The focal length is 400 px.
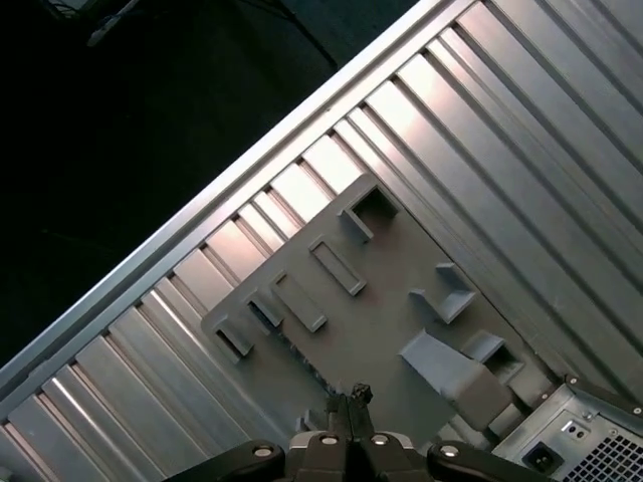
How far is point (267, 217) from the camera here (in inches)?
14.55

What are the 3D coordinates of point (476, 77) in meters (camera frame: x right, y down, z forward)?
(0.150, -0.162, 0.378)

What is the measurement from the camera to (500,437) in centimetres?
36.2

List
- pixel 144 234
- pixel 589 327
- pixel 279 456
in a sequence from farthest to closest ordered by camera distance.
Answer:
pixel 144 234
pixel 589 327
pixel 279 456

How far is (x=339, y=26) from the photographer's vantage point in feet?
4.042

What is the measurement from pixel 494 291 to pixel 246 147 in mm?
978

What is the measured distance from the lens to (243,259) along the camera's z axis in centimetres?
36.7

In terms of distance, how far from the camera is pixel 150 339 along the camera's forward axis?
0.363m

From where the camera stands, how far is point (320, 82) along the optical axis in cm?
121.2

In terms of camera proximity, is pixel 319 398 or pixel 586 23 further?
pixel 586 23

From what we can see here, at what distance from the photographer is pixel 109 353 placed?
1.186 ft

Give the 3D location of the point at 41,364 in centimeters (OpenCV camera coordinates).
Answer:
(-25.7, 10.9, 36.3)

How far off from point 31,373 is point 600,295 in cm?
53.3

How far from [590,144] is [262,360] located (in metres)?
0.368

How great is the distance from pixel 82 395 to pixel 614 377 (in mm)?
491

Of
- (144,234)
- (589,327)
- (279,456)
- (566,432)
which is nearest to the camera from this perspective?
(279,456)

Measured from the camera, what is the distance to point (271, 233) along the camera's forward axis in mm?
369

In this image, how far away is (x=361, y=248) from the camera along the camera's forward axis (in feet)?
1.186

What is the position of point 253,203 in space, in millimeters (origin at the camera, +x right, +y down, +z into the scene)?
(-62, -40, 370)

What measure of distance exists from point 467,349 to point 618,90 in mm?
287

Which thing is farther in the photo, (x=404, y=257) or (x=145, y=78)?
(x=145, y=78)

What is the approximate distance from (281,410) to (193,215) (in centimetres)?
19.4

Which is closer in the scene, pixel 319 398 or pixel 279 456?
pixel 279 456
